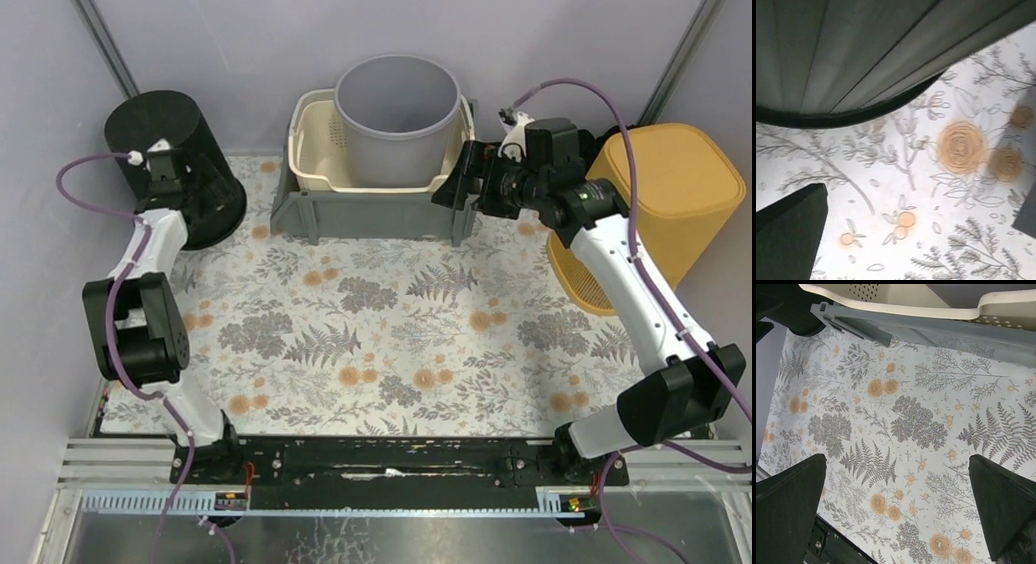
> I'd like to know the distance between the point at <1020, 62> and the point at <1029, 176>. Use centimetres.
Somewhere around 9.0 cm.
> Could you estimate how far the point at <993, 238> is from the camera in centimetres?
Somewhere near 30.5 cm.
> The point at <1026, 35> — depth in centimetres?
Its depth is about 30.1 cm.
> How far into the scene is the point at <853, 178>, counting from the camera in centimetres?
The camera is 27.5 cm from the point at <853, 178>.
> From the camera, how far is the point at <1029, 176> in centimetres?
30.9 cm or so.
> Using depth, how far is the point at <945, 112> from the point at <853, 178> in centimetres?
Roughly 7.9 cm.
